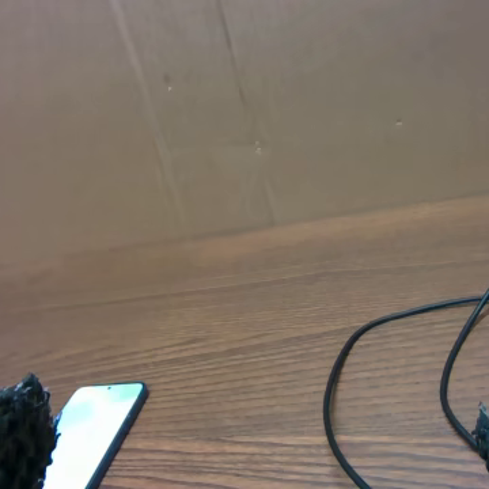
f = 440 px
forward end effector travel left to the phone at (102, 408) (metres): 0.209
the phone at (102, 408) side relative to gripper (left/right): left
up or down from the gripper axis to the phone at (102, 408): down
